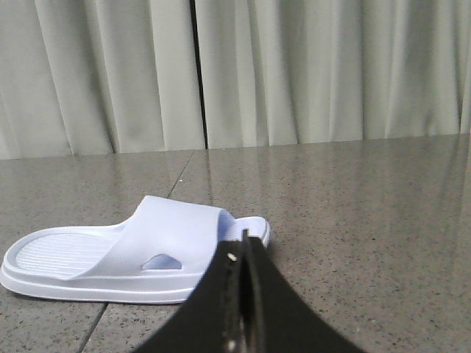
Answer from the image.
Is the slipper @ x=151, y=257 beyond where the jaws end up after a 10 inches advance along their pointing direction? no
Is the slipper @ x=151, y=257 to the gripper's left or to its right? left
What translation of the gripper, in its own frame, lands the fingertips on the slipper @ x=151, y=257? 2.7 inches left, 3.8 inches down and 5.7 inches forward
